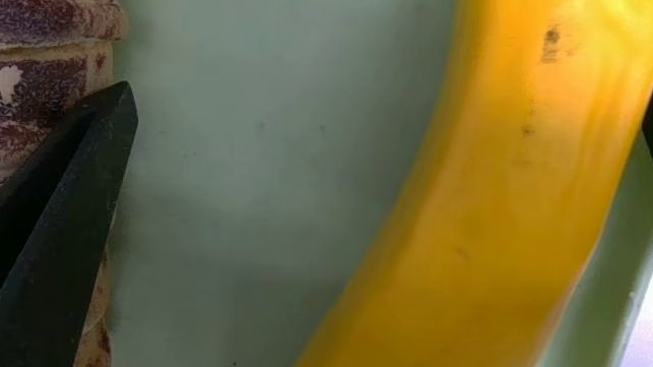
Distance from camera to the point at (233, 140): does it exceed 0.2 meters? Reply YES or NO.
NO
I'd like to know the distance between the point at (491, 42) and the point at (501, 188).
0.022 meters
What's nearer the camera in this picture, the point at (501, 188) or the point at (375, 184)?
The point at (501, 188)
